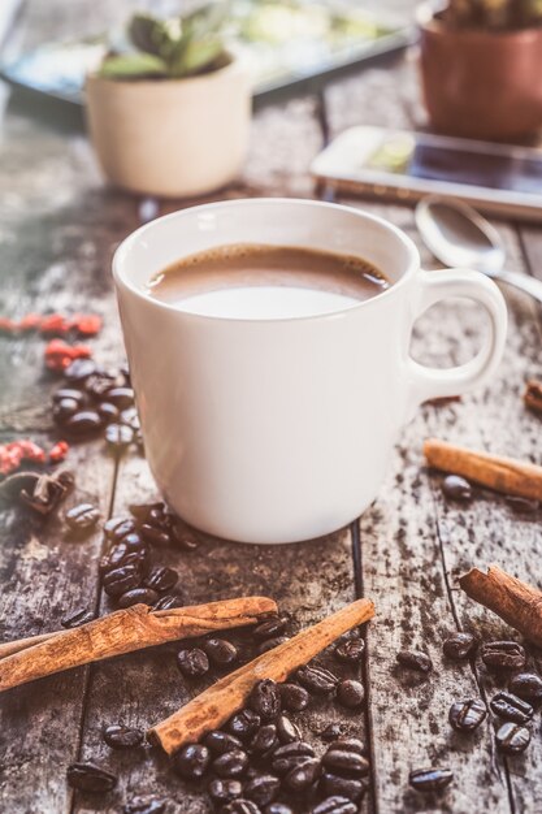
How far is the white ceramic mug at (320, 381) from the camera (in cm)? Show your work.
Endpoints: (119, 322), (508, 322)
True span ~ 11.3 cm
Span in pixels = 508 - 119 = 389 px
Focal length ~ 1460 px
Distance from the camera = focal length * true span / span in pixels = 1460 * 11.3 / 389 = 42.4 cm
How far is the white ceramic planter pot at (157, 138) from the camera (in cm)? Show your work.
Endpoints: (87, 122), (250, 122)
True span ~ 7.3 cm
Span in pixels = 250 - 87 = 163 px
Distance from the camera = focal length * true span / span in pixels = 1460 * 7.3 / 163 = 65.4 cm
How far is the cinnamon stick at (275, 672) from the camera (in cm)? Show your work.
Endpoints: (160, 747), (368, 599)
True span ~ 6.9 cm
Span in pixels = sqrt((368 - 160)**2 + (747 - 599)**2) = 255 px
Distance from the camera = focal length * true span / span in pixels = 1460 * 6.9 / 255 = 39.5 cm
